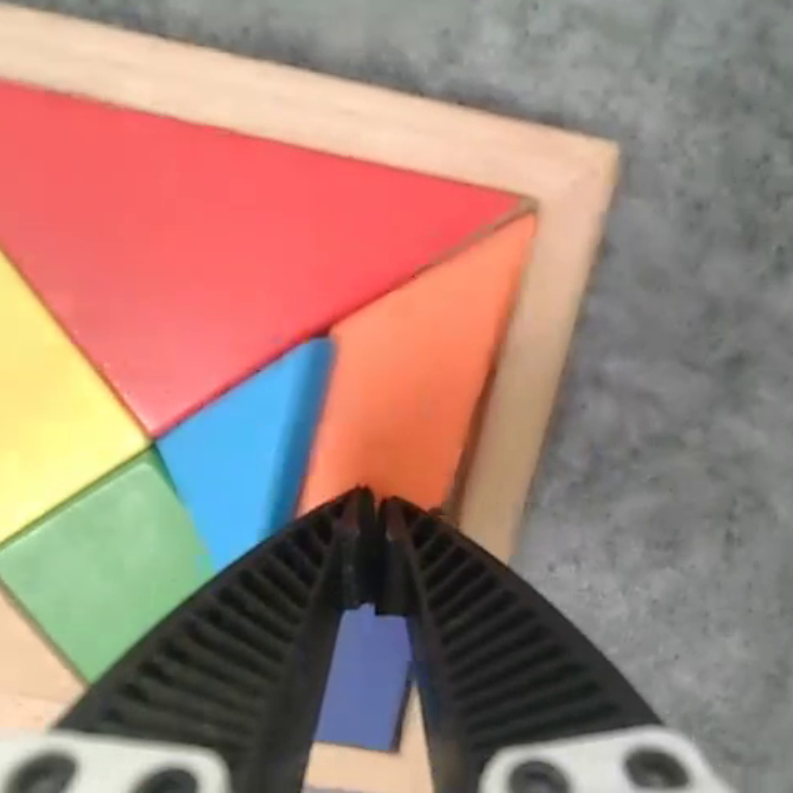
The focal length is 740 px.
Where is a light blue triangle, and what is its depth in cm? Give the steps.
Location: (242, 463)
Opposite edges: (229, 392), (297, 496)
Span in pixels = √((297 - 229)² + (496 - 392)²) = 124 px
Real span ≈ 2.0 cm
Distance from the camera = focal length × real span / span in pixels = 740 × 2.0 / 124 = 11.9 cm
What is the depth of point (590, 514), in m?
0.133
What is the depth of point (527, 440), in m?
0.122
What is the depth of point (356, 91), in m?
0.107
